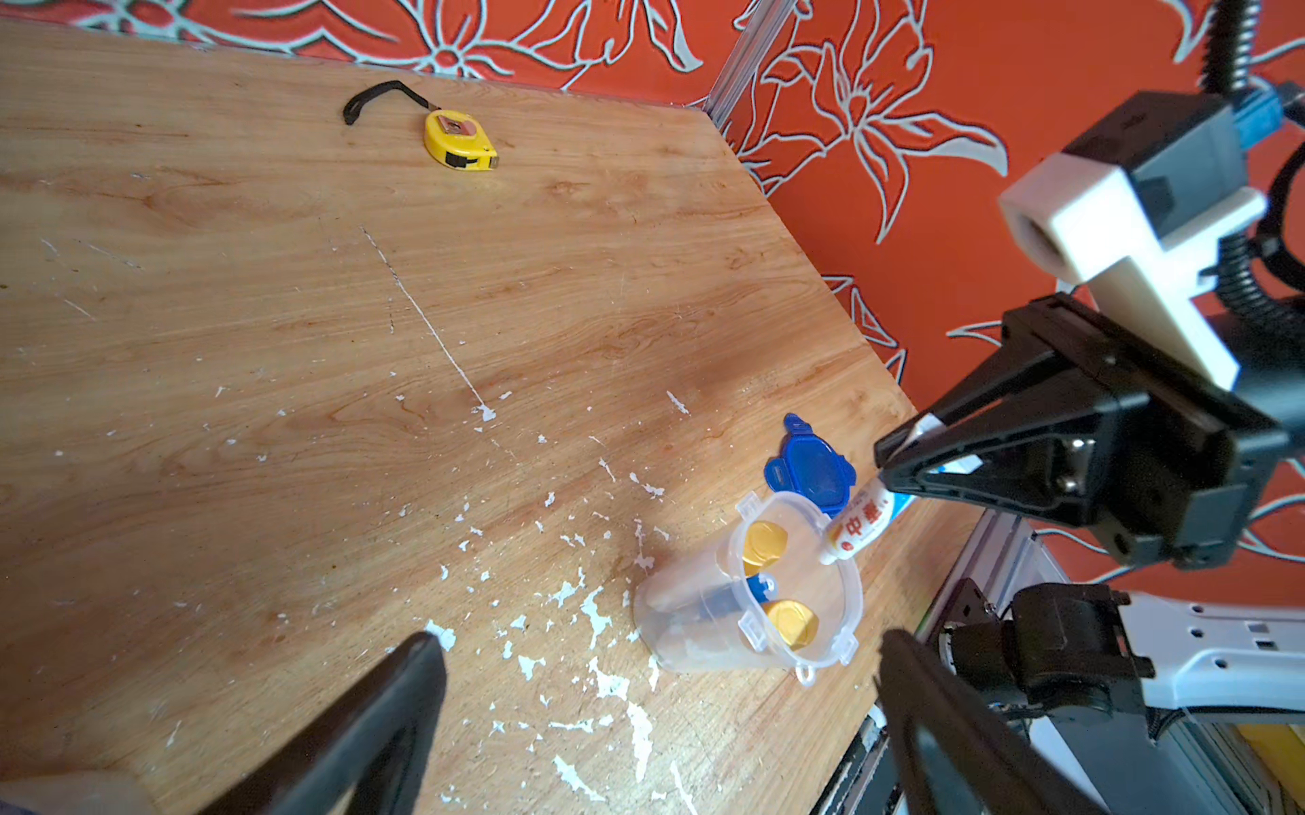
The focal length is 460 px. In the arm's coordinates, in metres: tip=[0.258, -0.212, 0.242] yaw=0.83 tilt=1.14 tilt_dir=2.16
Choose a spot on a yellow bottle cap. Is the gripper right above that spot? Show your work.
Yellow bottle cap: pixel (790, 615)
Spot straight below the gripper: (475, 705)
Error right in the picture: about 0.135 m
Error up in the picture: about 0.036 m
Picture right, in the arm's axes = (cos(yaw), sin(yaw)) = (cos(0.83), sin(0.83)) = (0.675, 0.738)
Picture up, in the arm's axes = (-sin(yaw), cos(yaw)) = (-0.738, 0.675)
Move = error right * picture right + error up * picture up = 0.135 * (0.675, 0.738) + 0.036 * (-0.738, 0.675) = (0.065, 0.124) m
Goal = tip + move = (0.258, -0.212) + (0.065, 0.124) = (0.323, -0.088) m
Length of the move = sqrt(0.065^2 + 0.124^2) = 0.140 m
Lined up (within 0.02 m)? 0.140 >= 0.02, so no
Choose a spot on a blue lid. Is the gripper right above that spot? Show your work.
Blue lid: pixel (809, 471)
Spot straight below the gripper: (475, 705)
Error right in the picture: about 0.286 m
Error up in the picture: about 0.197 m
Picture right, in the arm's axes = (cos(yaw), sin(yaw)) = (cos(0.83), sin(0.83)) = (0.675, 0.738)
Picture up, in the arm's axes = (-sin(yaw), cos(yaw)) = (-0.738, 0.675)
Move = error right * picture right + error up * picture up = 0.286 * (0.675, 0.738) + 0.197 * (-0.738, 0.675) = (0.048, 0.344) m
Goal = tip + move = (0.258, -0.212) + (0.048, 0.344) = (0.306, 0.132) m
Length of the move = sqrt(0.048^2 + 0.344^2) = 0.347 m
Lined up (within 0.02 m)? 0.347 >= 0.02, so no
